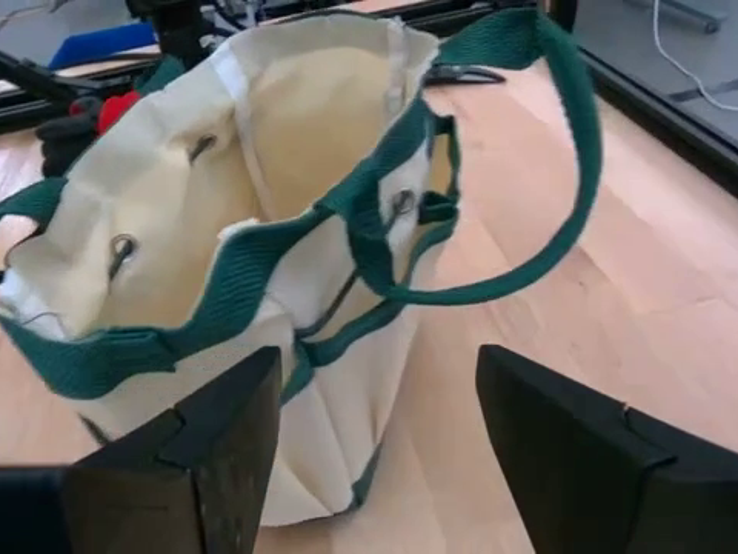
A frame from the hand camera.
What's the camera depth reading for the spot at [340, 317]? 15.3 cm
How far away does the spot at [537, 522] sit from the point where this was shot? 8.4 cm
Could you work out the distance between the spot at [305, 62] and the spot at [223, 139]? 5.4 cm
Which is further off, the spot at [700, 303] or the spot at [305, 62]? The spot at [700, 303]
